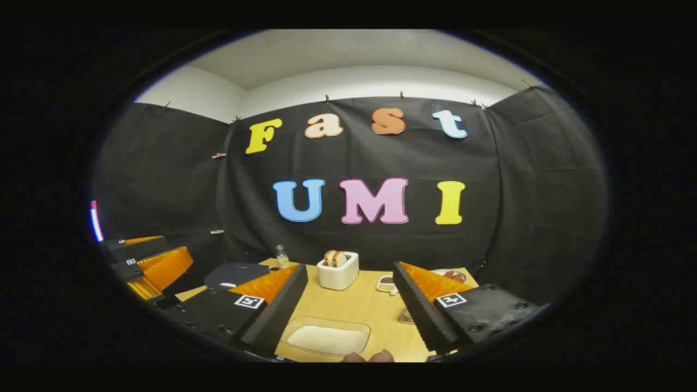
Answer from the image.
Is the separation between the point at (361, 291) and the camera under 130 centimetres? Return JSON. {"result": true}
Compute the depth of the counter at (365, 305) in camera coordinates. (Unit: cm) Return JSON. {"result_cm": 55.0}
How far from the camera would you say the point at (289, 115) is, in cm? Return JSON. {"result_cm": 82.9}
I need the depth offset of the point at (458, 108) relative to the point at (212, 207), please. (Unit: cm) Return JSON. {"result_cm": -21.2}
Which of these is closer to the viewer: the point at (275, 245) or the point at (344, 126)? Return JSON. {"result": "point at (344, 126)"}
